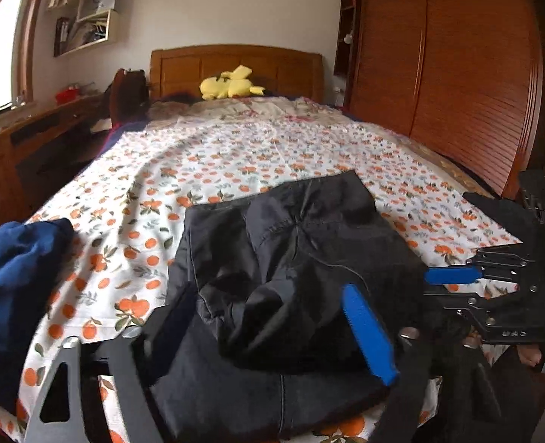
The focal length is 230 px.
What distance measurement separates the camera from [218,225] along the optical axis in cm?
29.5

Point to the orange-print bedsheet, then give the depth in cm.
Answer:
(234,152), 70.2 cm

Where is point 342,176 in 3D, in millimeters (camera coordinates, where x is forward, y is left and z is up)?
(354, -111, 71)

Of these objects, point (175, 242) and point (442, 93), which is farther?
point (442, 93)

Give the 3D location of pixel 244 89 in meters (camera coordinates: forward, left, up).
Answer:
(1.524, 0.205, 0.981)

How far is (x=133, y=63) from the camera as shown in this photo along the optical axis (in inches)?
54.38

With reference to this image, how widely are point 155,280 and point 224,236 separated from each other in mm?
113

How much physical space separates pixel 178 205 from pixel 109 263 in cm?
18.3

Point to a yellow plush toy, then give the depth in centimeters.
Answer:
[230,85], 151.0 centimeters

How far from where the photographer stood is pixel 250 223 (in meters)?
0.283

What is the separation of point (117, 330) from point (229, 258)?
0.518 feet

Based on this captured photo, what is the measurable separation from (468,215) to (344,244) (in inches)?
20.63

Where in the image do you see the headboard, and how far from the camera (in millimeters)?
[234, 64], 1585 millimeters

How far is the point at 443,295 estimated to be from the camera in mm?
144

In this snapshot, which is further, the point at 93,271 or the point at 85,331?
the point at 93,271

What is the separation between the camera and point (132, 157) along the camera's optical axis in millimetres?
686

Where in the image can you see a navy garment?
(12, 283)

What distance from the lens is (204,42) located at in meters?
1.475

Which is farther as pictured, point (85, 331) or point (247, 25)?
point (247, 25)

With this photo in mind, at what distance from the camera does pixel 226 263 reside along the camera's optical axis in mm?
254

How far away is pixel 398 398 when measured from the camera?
0.042 meters
